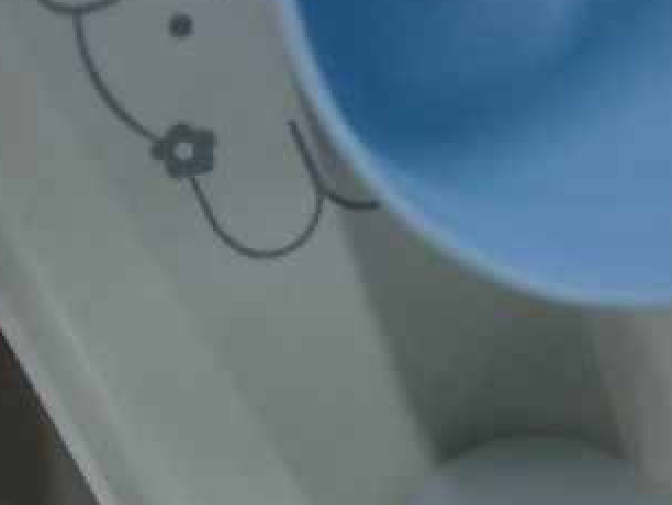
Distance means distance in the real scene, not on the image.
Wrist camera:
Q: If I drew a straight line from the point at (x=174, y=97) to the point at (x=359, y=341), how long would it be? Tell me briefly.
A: I'd say 5.4 centimetres.
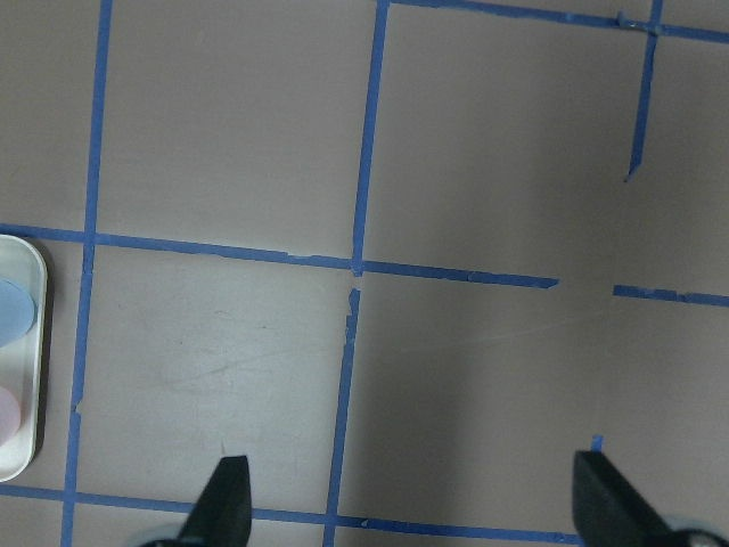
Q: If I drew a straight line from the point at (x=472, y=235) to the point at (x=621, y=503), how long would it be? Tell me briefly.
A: I'd say 37.7 centimetres.
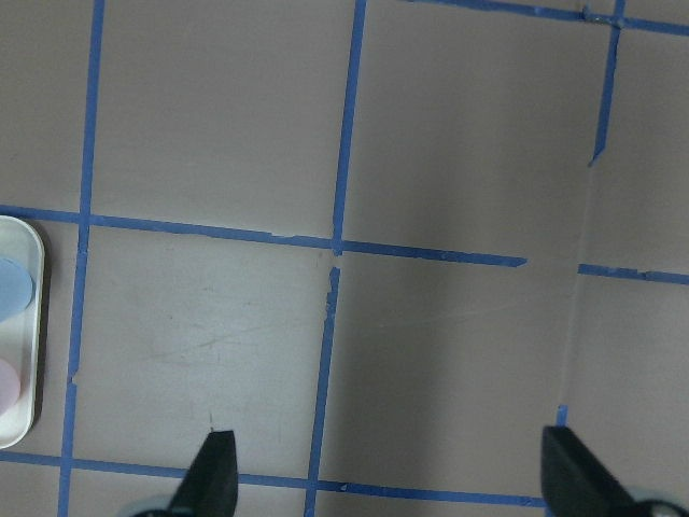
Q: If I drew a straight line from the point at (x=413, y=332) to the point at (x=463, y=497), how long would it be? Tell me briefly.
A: I'd say 17.6 centimetres.
